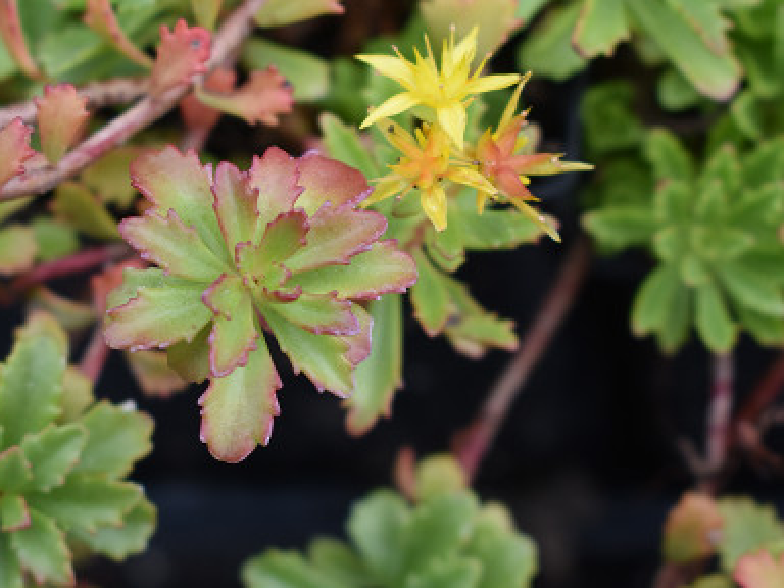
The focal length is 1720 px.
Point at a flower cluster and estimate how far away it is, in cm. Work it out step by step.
Location: (448, 133)
Edge pixels: (380, 56), (558, 239)
Span in the image = √((558 - 380)² + (239 - 56)²) = 255 px
Actual span ≈ 2.5 cm
Depth = focal length · actual span / span in the image = 1720 · 2.5 / 255 = 16.9 cm
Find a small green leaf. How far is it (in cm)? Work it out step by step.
Location: (378, 366)
Edge pixels: (360, 433), (397, 295)
Span in the image = √((397 - 360)² + (433 - 295)²) = 143 px
Actual span ≈ 1.6 cm
Depth = focal length · actual span / span in the image = 1720 · 1.6 / 143 = 19.2 cm
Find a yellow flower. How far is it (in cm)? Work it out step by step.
Location: (437, 84)
Edge pixels: (370, 111), (519, 76)
Span in the image = √((519 - 370)² + (111 - 76)²) = 153 px
Actual span ≈ 1.5 cm
Depth = focal length · actual span / span in the image = 1720 · 1.5 / 153 = 16.9 cm
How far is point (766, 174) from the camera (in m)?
0.216
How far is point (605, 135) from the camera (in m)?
0.234
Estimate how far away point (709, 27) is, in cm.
20.4
